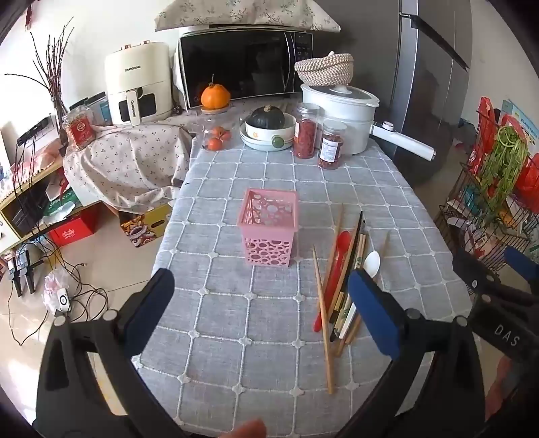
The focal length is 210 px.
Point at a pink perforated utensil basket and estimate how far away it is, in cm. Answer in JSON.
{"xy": [274, 241], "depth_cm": 27.8}
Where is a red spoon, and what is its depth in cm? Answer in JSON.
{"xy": [343, 239], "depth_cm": 34.4}
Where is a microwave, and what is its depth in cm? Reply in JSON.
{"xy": [251, 60], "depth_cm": 52.5}
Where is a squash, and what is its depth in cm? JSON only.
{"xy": [264, 117], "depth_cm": 52.9}
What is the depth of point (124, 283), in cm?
60.3
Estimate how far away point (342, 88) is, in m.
0.473
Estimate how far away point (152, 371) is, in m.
0.192
